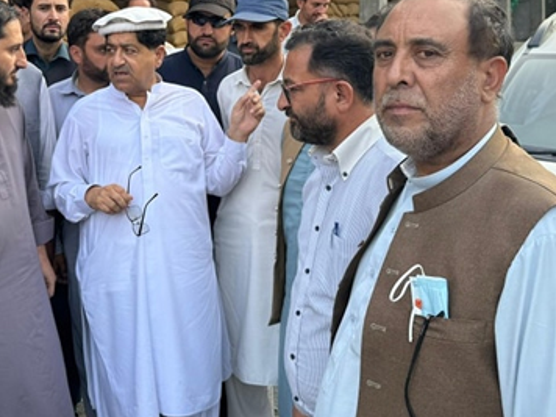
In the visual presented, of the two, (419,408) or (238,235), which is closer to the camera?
(419,408)

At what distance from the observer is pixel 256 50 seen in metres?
3.20

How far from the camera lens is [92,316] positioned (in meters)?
2.86

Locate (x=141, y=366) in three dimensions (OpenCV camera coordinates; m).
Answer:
(-0.48, 0.55, 2.80)

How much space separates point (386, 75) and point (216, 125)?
1.64 meters

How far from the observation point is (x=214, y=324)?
294 centimetres

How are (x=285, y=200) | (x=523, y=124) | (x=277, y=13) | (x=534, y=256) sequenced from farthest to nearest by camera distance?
(x=523, y=124) > (x=277, y=13) > (x=285, y=200) > (x=534, y=256)

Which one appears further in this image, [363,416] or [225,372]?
[225,372]

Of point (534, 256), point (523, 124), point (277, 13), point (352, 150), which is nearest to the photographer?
point (534, 256)

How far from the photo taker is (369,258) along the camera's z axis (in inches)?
62.9

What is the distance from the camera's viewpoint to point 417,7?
144 cm

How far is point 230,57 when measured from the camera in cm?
390

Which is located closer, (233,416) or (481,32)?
(481,32)

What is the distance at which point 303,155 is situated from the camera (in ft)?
8.80

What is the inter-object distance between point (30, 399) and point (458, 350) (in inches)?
67.7

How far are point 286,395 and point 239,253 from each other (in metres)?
0.55

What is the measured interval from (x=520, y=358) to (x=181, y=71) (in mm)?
2770

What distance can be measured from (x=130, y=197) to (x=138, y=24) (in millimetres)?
623

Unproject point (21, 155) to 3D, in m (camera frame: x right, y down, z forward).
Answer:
(-0.91, -0.19, 2.77)

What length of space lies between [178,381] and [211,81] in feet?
5.06

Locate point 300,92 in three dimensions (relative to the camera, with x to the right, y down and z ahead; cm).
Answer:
(6, -33, 229)

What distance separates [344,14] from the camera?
31.8ft

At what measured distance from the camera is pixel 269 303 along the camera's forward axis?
9.88 ft
